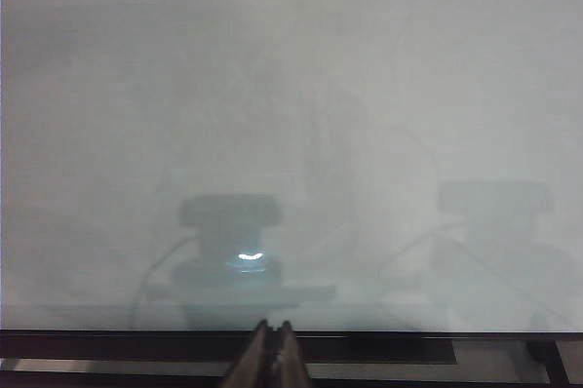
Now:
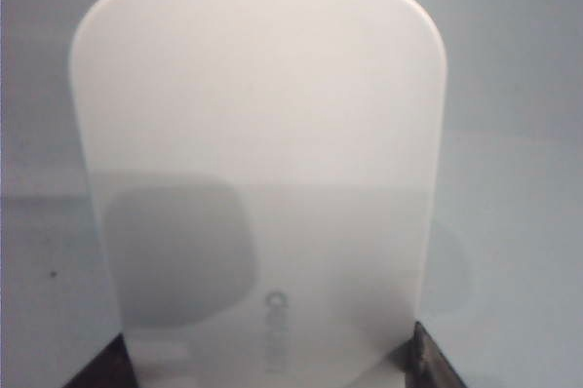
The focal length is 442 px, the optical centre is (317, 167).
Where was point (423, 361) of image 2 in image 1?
on the gripper
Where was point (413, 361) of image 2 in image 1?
on the gripper
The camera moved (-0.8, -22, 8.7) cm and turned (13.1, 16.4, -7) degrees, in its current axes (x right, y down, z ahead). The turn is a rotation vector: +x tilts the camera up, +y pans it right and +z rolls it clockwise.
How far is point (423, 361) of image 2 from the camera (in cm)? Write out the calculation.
Same point in image 1: it moves with the camera, so can't triangulate
Estimated depth ≈ 8.7 cm
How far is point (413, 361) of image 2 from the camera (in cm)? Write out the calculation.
Same point in image 1: it moves with the camera, so can't triangulate
Estimated depth ≈ 9.2 cm
